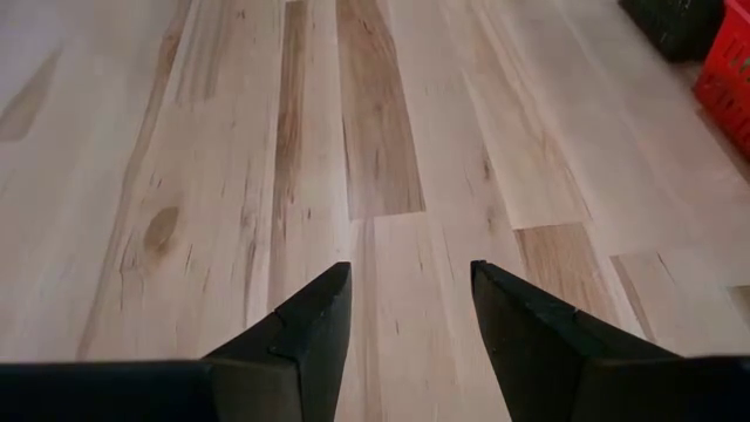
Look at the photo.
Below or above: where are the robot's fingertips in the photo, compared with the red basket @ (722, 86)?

below

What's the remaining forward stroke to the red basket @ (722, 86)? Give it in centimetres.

13.6 cm

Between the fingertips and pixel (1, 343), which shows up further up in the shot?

the fingertips

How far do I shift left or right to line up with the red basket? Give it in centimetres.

18.7 cm right

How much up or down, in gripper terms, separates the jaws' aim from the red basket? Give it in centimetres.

4.7 cm up

